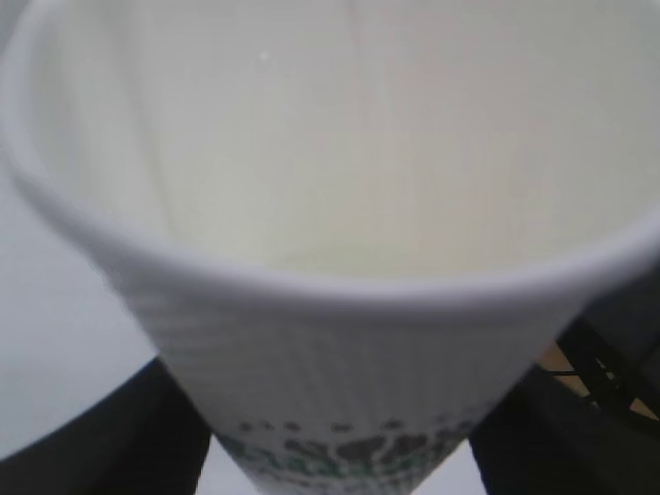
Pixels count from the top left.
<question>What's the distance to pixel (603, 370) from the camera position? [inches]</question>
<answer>14.0in.</answer>
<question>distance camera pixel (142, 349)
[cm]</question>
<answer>37.4cm.</answer>
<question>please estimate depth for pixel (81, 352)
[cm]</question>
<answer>37.5cm.</answer>
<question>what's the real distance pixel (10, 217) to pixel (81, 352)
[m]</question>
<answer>0.218m.</answer>
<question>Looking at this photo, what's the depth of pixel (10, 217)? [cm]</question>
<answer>51.0cm.</answer>
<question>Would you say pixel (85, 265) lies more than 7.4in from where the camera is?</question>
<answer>Yes.</answer>
